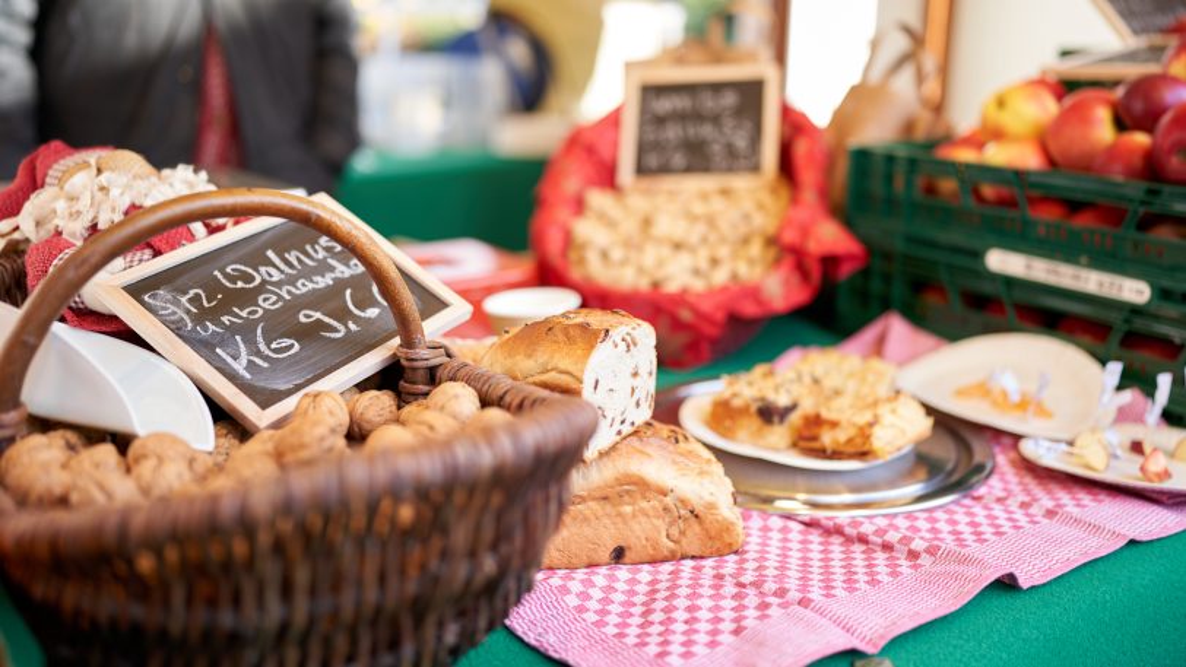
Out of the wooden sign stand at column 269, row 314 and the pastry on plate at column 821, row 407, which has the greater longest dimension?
the wooden sign stand
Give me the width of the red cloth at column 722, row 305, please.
0.36 m
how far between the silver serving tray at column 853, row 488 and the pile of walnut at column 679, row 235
0.49 m
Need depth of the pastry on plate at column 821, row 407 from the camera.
1.32 m
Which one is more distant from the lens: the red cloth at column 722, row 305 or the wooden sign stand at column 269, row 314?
the red cloth
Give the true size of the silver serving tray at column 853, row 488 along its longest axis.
0.28 m
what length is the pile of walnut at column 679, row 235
0.24 m
